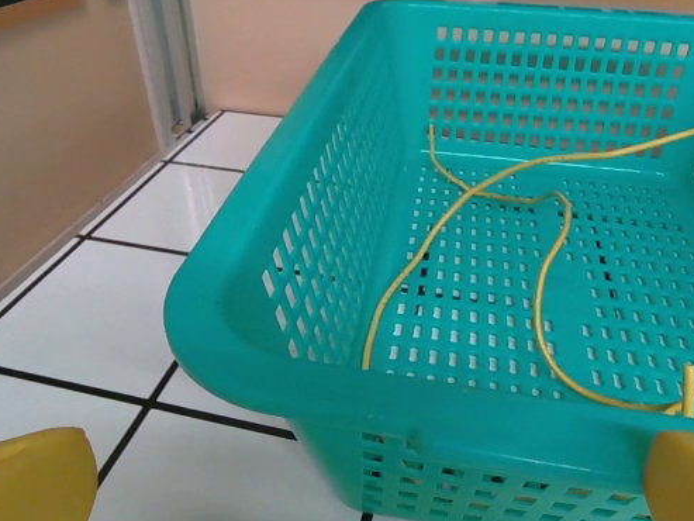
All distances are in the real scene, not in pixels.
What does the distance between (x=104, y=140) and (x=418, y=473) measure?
0.396 m

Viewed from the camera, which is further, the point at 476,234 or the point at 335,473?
the point at 476,234

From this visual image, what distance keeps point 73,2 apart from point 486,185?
1.046 ft

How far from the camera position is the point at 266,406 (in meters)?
0.107

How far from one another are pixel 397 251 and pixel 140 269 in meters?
0.144

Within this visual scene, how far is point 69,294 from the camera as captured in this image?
0.972 feet

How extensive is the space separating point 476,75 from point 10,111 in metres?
0.303

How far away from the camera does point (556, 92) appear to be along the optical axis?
0.365 meters

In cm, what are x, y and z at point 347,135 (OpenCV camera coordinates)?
(0.0, -5.6, 25.1)

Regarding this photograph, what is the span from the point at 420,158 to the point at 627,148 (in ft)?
0.447

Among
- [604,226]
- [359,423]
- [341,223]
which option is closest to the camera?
[359,423]

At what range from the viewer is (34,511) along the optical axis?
8.0 centimetres

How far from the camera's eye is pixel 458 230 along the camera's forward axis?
33.3cm

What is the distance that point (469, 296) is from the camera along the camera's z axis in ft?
0.920

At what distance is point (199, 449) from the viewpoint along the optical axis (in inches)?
8.56

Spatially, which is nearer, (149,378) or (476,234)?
(149,378)

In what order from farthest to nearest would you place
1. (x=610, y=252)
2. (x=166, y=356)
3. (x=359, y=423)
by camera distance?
(x=610, y=252) → (x=166, y=356) → (x=359, y=423)

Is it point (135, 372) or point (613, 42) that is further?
point (613, 42)

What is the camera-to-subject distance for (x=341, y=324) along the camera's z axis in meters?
0.230

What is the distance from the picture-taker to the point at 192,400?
0.237 metres

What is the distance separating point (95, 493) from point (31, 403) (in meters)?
0.168

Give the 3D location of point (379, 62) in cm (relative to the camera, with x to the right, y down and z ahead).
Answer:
(1.9, -11.7, 32.8)

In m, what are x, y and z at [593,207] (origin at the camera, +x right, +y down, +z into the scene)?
(0.158, -0.034, 0.352)
